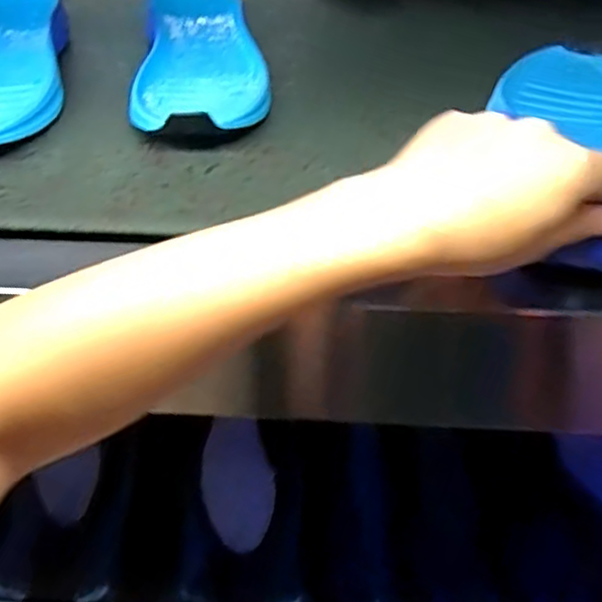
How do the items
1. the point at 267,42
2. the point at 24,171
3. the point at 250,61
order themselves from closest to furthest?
the point at 24,171 < the point at 250,61 < the point at 267,42

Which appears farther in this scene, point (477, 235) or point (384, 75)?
point (384, 75)

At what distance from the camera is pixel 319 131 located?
485 millimetres

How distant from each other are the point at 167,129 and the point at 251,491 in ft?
1.492

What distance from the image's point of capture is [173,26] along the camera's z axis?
0.530 meters

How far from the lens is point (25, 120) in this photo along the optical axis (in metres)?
0.419

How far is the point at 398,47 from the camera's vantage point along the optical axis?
2.146 ft

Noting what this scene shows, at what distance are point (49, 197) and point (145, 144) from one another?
3.35 inches

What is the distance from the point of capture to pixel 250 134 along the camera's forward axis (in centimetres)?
45.7

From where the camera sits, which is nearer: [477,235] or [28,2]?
[477,235]

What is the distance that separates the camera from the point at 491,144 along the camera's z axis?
296 millimetres

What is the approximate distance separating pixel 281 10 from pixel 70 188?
34.3cm

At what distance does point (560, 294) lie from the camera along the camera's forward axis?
0.370m

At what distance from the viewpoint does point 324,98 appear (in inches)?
20.77

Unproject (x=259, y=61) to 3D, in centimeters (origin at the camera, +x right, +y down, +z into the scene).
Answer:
(-3.3, -18.6, 49.9)

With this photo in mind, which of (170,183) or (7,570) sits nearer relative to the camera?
(170,183)

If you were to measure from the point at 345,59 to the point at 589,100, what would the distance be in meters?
0.209

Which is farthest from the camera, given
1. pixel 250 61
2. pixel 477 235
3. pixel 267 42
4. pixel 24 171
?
pixel 267 42

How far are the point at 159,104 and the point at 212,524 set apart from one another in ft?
1.520

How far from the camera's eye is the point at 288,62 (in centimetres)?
55.2

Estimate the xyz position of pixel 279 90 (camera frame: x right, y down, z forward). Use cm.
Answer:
(-1.8, -16.6, 51.1)

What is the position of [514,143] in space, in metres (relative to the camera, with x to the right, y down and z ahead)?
(0.089, -0.068, 0.295)

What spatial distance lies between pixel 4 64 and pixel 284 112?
219mm
